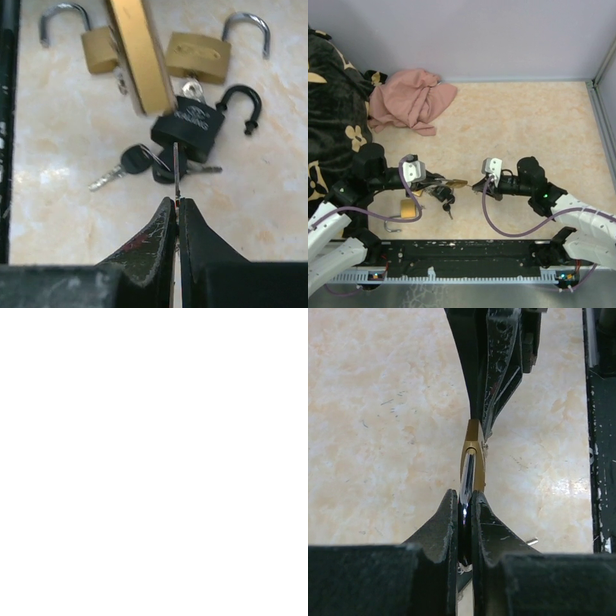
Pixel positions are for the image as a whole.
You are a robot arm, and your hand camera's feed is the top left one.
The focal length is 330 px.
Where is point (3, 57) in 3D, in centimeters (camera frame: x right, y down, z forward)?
(-15.7, -10.2, 36.4)

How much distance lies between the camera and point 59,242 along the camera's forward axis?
0.27 metres

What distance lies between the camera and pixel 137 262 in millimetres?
78

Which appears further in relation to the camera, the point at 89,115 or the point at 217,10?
the point at 217,10

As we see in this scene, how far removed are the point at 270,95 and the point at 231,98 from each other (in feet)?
0.14

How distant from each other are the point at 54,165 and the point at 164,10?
0.23 m

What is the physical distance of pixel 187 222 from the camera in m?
0.11

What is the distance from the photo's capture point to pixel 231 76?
346mm

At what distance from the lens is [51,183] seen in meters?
0.30

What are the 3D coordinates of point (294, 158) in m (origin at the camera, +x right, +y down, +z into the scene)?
(0.134, 0.004, 0.299)

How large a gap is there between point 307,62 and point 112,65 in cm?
21.4

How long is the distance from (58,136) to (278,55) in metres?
0.25

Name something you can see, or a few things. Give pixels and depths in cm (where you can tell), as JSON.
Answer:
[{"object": "black padlock", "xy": [190, 126], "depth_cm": 28.7}, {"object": "key", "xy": [175, 165]}, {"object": "held brass padlock", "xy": [134, 52], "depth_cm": 9.8}]

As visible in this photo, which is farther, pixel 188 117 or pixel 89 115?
pixel 89 115

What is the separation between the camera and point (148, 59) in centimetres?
9.8

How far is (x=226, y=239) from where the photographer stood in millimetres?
267

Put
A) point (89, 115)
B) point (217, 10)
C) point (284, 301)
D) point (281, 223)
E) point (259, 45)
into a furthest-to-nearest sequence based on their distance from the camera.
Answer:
point (217, 10), point (259, 45), point (89, 115), point (281, 223), point (284, 301)

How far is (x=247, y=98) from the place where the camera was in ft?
1.09
